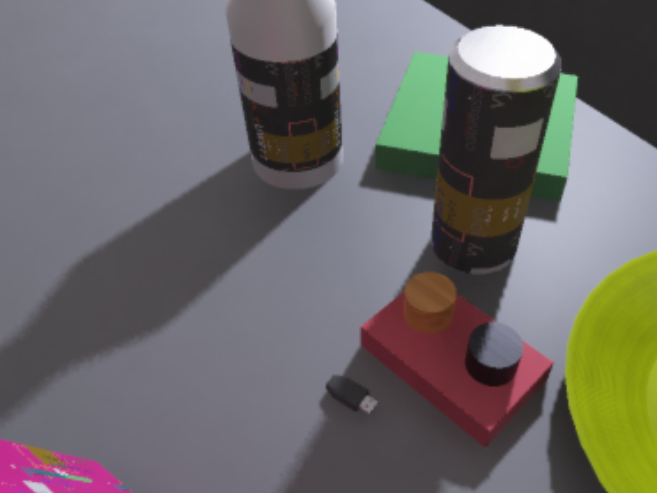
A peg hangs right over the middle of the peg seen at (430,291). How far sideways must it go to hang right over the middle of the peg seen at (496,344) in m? 0.044
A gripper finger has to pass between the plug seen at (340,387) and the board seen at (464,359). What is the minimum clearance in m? 0.019
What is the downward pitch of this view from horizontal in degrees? 47
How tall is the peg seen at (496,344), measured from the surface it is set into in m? 0.017
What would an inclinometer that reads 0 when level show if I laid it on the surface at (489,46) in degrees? 0
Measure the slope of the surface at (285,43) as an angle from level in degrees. 89
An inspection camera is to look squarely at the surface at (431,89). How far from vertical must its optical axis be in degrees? 0
